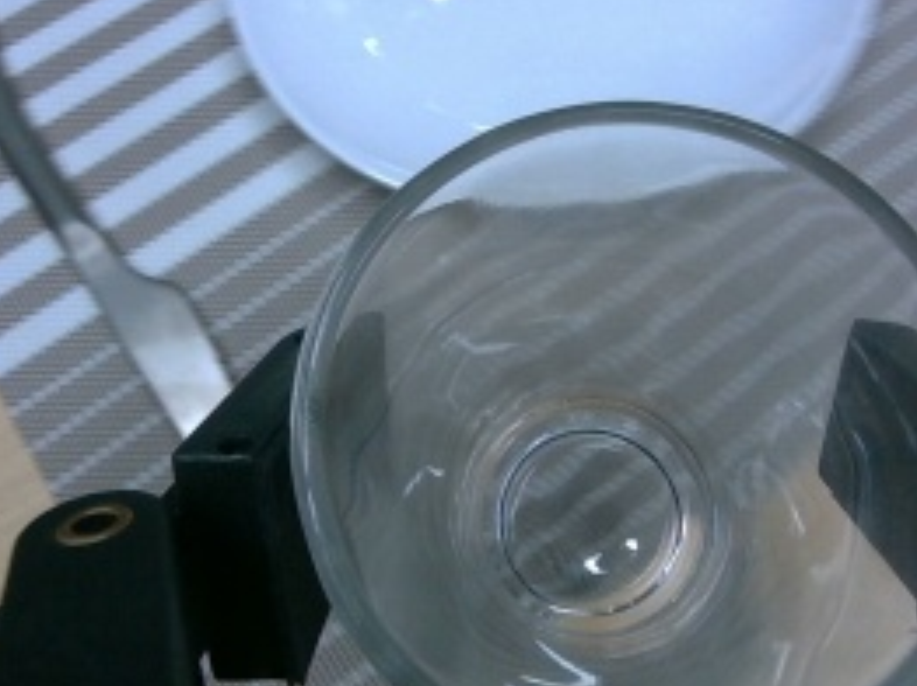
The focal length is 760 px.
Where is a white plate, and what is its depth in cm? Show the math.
Pixel: (435, 29)
Edge pixels: (246, 54), (855, 54)
Span in pixels = 855 - 246 = 609 px
Real span ≈ 18.4 cm
Distance from the camera = focal length * real span / span in pixels = 760 * 18.4 / 609 = 23.0 cm
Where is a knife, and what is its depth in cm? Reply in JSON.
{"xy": [141, 302], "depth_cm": 21.9}
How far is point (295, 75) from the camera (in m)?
0.229
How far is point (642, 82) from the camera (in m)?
0.232
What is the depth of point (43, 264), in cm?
22.7
